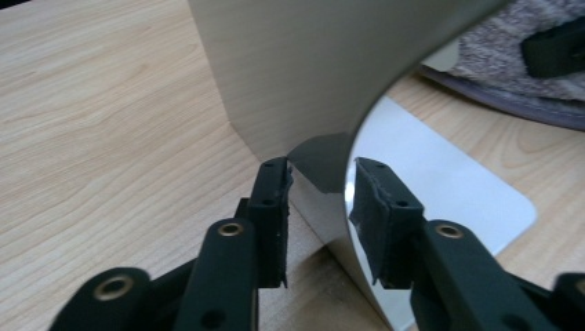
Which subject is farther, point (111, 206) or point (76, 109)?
point (76, 109)

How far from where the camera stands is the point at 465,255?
2.39 inches

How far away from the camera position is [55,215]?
148mm

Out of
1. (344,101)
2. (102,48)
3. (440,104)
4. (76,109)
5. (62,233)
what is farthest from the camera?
(102,48)

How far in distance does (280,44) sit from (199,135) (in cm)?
11.7

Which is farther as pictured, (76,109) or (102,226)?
(76,109)

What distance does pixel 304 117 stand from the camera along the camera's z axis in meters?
0.078

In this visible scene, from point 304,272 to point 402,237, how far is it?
0.057m

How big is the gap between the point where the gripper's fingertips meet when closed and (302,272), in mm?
36

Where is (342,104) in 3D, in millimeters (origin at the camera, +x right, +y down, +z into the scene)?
(10, -13, 61)

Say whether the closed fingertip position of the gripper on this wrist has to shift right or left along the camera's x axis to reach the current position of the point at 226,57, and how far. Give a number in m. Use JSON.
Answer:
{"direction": "left", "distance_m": 0.033}

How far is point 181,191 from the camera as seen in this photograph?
0.495ft

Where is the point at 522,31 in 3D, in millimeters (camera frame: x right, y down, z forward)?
(109, -64, 142)

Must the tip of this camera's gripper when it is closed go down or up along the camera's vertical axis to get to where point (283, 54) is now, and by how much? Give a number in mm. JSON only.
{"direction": "up", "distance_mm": 34}

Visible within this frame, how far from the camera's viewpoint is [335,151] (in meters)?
0.071

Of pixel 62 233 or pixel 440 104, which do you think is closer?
pixel 62 233

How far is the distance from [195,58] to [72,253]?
157mm

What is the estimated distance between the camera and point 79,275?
0.127 m

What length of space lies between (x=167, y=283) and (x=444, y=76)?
0.594 feet

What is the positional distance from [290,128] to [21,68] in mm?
279

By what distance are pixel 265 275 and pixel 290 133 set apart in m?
0.040

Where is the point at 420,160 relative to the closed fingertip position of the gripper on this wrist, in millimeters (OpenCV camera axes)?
(54, -10, 36)

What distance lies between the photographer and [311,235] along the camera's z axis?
5.12 inches

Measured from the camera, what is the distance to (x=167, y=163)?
0.536 feet

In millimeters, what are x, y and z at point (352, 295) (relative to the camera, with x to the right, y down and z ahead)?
(23, 49, 113)

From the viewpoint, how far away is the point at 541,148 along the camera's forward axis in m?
0.147

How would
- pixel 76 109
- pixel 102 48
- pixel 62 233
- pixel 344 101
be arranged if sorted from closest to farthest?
pixel 344 101
pixel 62 233
pixel 76 109
pixel 102 48
